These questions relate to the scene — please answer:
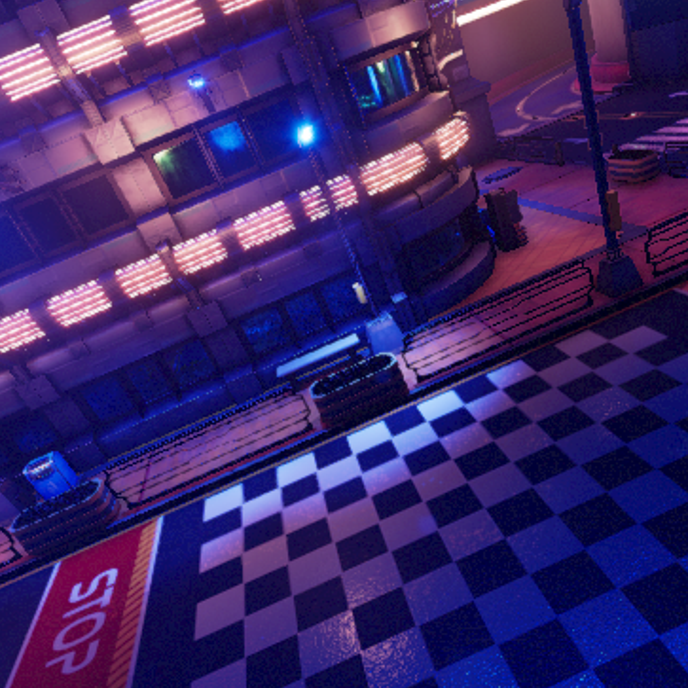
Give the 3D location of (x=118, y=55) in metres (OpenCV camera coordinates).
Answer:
(-4.83, -6.12, 15.05)

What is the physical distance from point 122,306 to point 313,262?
5.14 m

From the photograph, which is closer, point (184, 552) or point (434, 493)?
point (434, 493)

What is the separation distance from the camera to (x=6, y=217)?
16.9 meters

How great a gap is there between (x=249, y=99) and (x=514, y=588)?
43.3 feet

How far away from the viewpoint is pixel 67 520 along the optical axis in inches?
566

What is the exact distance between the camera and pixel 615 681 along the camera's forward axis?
20.9 ft

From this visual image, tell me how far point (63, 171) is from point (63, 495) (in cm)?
782

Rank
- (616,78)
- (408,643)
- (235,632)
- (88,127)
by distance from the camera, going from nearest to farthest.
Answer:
(408,643) < (235,632) < (88,127) < (616,78)

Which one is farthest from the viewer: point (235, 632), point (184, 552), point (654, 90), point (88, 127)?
point (654, 90)

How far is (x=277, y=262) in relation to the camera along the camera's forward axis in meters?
17.5

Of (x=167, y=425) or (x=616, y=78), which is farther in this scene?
(x=616, y=78)

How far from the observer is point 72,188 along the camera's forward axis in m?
16.9

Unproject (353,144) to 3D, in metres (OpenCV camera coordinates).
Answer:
(0.34, -4.99, 16.76)

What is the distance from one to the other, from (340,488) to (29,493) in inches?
406

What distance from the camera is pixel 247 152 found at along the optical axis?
680 inches

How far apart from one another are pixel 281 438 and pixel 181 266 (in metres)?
5.07

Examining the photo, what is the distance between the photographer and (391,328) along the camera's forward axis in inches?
669

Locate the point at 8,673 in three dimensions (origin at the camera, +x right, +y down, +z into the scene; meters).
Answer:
(-6.27, 6.23, 11.19)

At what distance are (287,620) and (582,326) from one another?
994cm

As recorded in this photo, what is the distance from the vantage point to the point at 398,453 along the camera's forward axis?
1278 centimetres

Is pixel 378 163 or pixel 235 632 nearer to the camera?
pixel 235 632

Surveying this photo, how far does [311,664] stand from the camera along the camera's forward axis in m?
8.45
